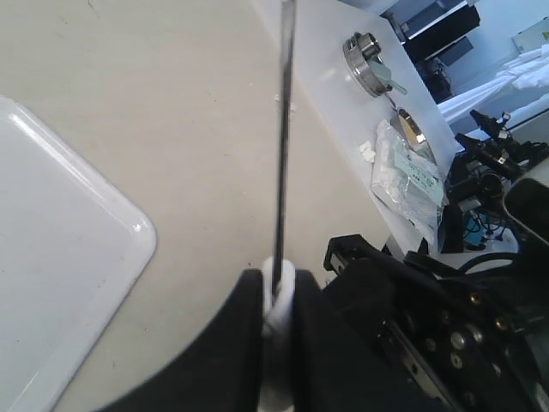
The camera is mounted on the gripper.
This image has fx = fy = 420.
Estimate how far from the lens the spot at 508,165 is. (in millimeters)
1351mm

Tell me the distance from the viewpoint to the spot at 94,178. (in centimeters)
39.9cm

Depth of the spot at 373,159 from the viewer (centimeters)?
100.6cm

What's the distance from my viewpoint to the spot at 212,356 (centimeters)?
7.4cm

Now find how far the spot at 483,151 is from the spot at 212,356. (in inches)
58.4in

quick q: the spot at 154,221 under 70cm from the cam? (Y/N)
Y

